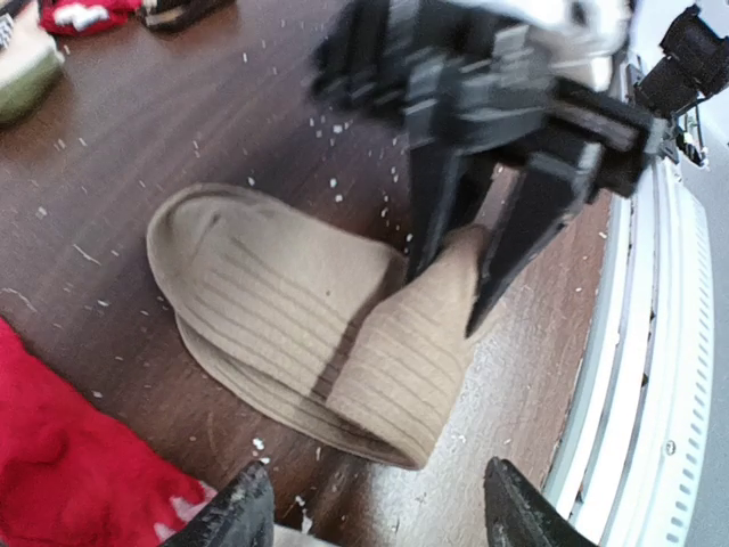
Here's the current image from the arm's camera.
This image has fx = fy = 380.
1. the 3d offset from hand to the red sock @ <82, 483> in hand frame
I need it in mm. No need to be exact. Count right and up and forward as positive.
(-110, -23, -4)
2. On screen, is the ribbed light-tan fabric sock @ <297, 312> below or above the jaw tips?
above
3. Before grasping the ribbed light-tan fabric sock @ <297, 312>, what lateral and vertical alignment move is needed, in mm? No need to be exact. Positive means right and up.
(-32, 14)
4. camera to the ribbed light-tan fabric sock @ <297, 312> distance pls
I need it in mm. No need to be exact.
149
